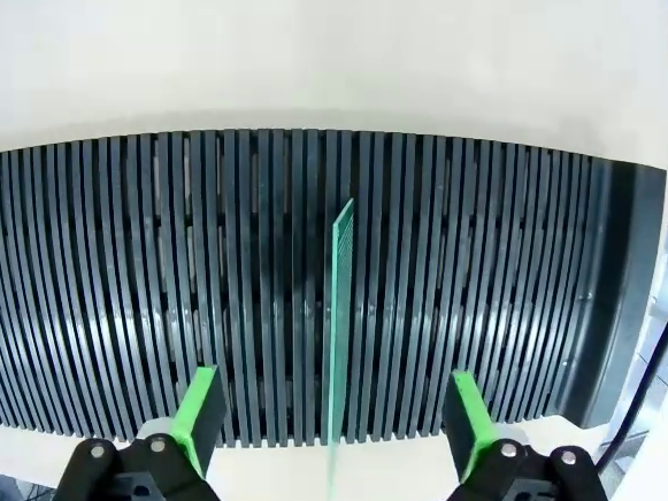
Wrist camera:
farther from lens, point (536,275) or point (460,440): point (536,275)
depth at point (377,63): 20.2 cm
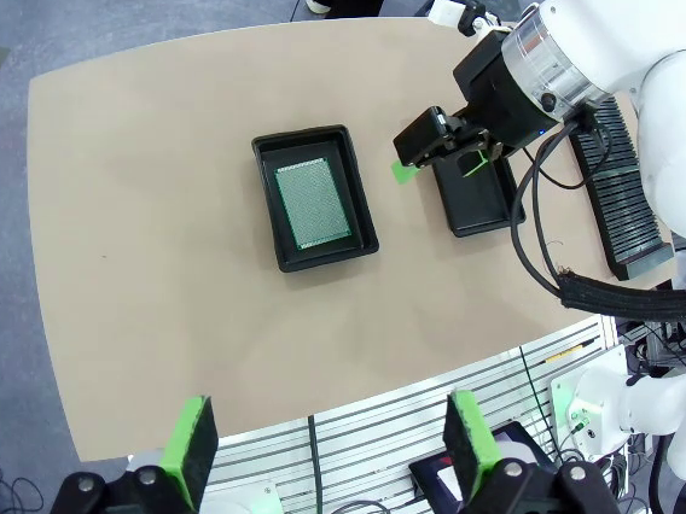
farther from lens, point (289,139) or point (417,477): point (417,477)
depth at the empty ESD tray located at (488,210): 67.3 cm
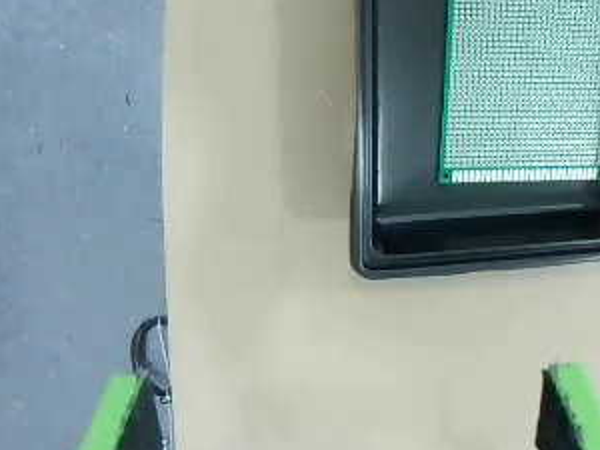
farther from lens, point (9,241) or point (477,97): point (9,241)
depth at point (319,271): 32.3 cm
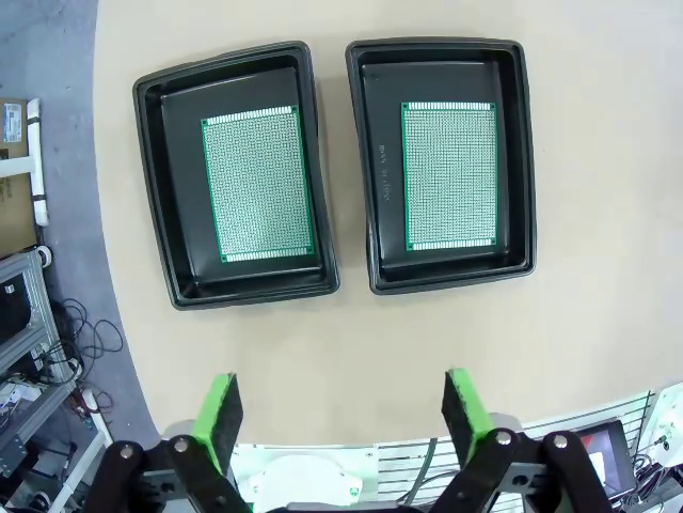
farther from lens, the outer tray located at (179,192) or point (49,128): point (49,128)
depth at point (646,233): 31.4 cm
